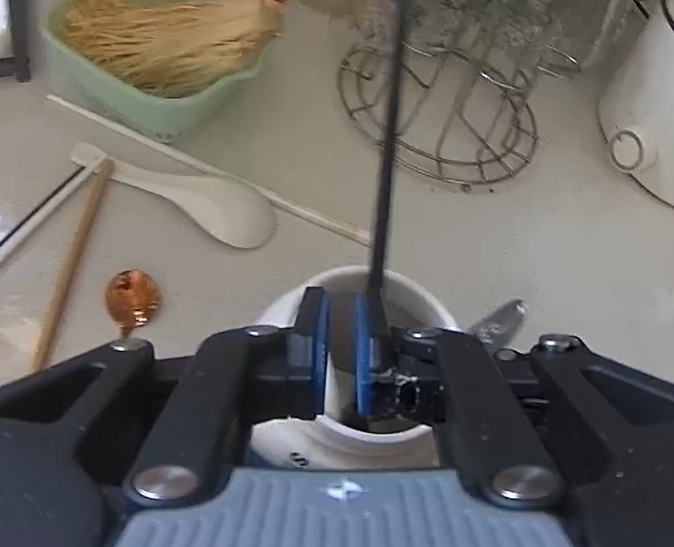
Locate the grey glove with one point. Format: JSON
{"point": null}

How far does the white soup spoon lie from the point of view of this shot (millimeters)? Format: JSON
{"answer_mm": 352}

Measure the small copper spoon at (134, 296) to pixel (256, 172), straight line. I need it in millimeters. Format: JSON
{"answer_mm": 123}

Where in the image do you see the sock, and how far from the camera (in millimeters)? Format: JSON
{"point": null, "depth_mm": null}

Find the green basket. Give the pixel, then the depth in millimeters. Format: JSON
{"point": [161, 40], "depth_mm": 348}

